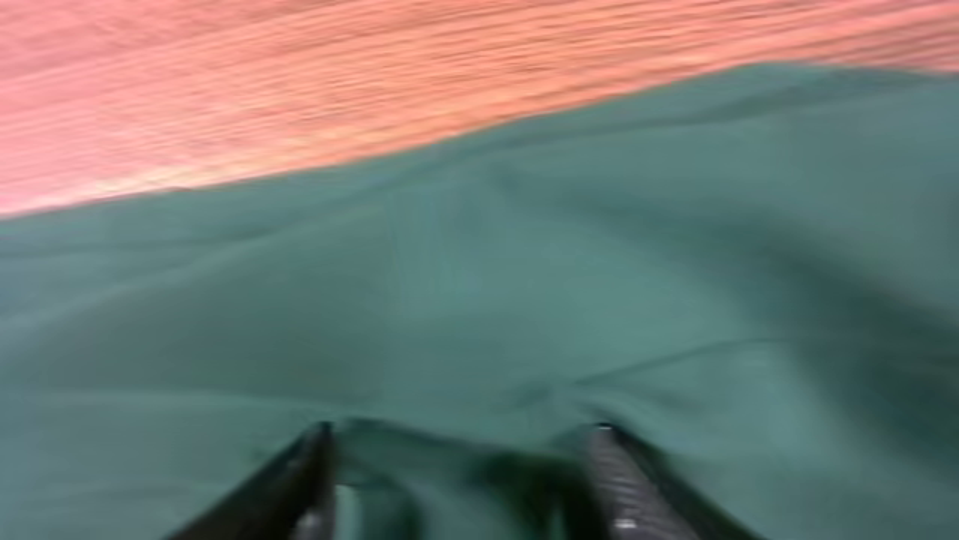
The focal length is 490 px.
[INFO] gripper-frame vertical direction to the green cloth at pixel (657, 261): up
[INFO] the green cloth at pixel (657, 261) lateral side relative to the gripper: right
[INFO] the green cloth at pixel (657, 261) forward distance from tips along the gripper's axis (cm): 2.4
